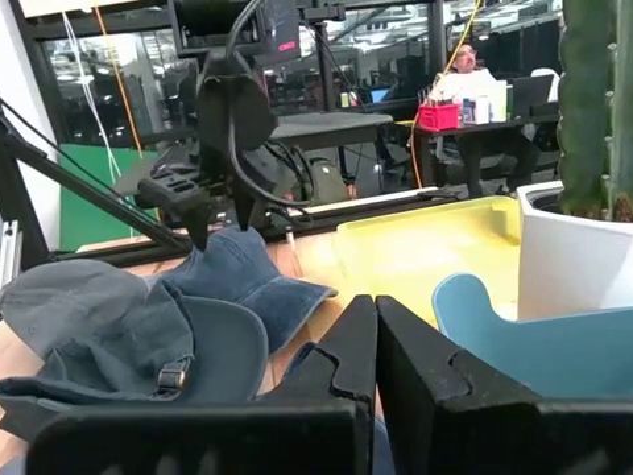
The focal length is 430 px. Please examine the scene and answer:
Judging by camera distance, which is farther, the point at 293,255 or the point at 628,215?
the point at 293,255

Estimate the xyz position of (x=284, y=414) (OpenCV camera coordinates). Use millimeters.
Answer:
(-3, 14, 35)

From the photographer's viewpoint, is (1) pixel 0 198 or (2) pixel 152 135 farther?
(2) pixel 152 135

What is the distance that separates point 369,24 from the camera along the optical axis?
3.66m

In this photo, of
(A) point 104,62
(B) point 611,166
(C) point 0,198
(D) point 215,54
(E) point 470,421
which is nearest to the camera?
(E) point 470,421

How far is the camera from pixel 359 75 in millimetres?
3752

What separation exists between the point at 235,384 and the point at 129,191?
0.92 meters

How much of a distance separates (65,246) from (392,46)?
3.28m

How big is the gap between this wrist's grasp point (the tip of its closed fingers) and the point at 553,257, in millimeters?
260

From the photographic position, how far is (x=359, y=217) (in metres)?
0.83

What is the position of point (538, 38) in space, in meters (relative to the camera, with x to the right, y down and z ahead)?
(1.831, -1.637, 3.413)

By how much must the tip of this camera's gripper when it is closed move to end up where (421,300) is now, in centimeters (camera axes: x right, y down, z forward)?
(10.9, 5.5, 39.5)

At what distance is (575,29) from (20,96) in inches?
178.07

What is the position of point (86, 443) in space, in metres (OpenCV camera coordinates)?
(-0.019, 0.017, 0.036)

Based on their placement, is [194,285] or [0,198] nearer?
[194,285]

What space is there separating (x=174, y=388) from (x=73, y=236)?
3864 mm

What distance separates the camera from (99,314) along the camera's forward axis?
466 millimetres

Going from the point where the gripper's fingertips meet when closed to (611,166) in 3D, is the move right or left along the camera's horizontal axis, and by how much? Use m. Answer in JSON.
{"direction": "right", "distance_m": 0.197}

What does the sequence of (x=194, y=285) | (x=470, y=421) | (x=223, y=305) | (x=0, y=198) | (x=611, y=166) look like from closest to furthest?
(x=470, y=421)
(x=611, y=166)
(x=223, y=305)
(x=194, y=285)
(x=0, y=198)

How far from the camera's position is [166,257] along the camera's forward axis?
2.568 feet

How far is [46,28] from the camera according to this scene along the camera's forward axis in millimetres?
4364

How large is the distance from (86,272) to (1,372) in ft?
0.46

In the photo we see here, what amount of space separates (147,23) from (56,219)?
83.09 inches

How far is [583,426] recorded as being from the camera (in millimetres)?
34

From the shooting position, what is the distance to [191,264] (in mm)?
498

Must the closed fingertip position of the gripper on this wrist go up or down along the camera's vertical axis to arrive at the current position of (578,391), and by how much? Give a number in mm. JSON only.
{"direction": "down", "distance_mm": 94}

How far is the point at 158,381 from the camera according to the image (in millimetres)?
366
